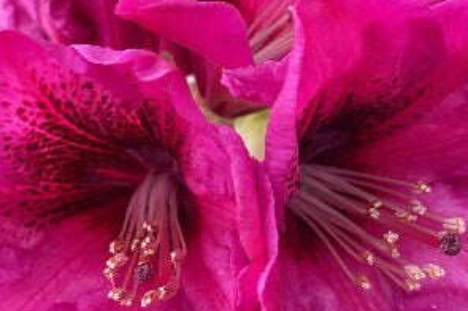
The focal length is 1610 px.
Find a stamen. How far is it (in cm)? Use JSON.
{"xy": [375, 222], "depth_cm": 26.8}
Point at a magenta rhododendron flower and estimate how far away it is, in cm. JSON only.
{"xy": [421, 211], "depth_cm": 26.3}
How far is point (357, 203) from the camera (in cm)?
26.9
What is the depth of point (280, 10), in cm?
28.4
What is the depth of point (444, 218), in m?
0.26
